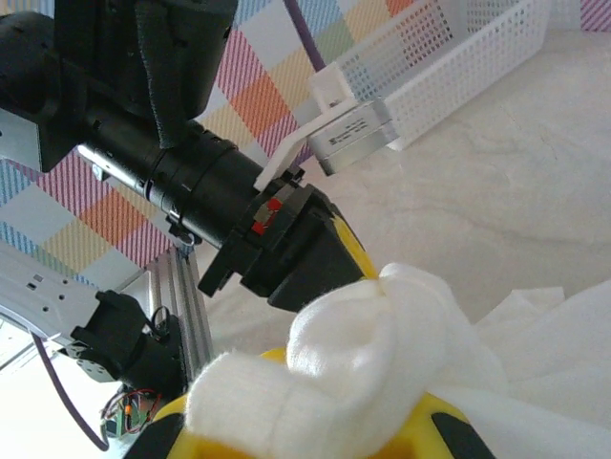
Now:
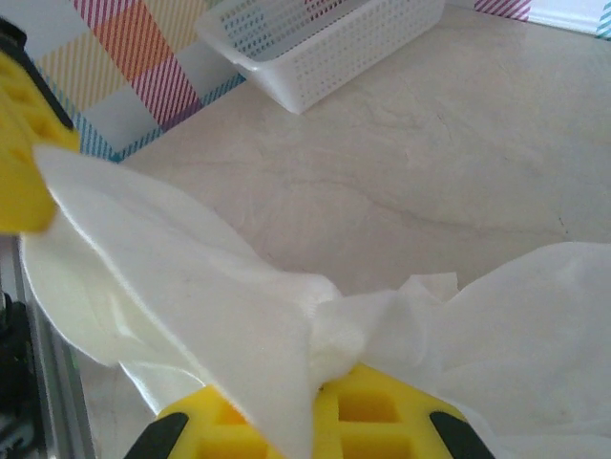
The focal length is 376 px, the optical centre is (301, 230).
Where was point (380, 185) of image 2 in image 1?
[481, 208]
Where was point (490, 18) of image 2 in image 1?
[600, 36]
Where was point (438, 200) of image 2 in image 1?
[543, 218]
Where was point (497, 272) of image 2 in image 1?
[610, 284]
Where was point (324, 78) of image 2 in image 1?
[422, 116]
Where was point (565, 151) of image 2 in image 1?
out of view
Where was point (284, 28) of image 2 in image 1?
[385, 77]
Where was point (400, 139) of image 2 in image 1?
[501, 164]
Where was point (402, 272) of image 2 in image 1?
[505, 287]
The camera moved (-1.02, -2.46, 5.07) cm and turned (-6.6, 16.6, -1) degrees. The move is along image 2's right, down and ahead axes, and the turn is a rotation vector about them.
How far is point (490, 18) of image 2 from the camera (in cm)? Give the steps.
Match in image 1: (600, 36)
Lens distortion: small
With the camera's turn undone = (600, 36) rotated by (6.6, -16.6, 1) degrees = (467, 20)
Parallax in x = 467 - 490 = -23 px
Pixels from centre = 467 - 301 = 166 px
Depth = (focal length × move right - pixels from centre × move ahead) / parallax = (376 × (-1.02) - 166 × 5.07) / (-23) = (-383.52 - 841.62) / (-23) = -1225.14 / (-23) = 53.3 cm
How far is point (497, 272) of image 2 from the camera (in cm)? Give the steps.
Match in image 1: (610, 284)
Lens distortion: small
With the camera's turn undone = (610, 284) rotated by (6.6, -16.6, 1) degrees = (457, 239)
Parallax in x = 457 - 497 = -40 px
Pixels from centre = 457 - 301 = 156 px
Depth = (focal length × move right - pixels from centre × move ahead) / parallax = (376 × (-1.02) - 156 × 5.07) / (-40) = (-383.52 - 790.92) / (-40) = -1174.44 / (-40) = 29.4 cm
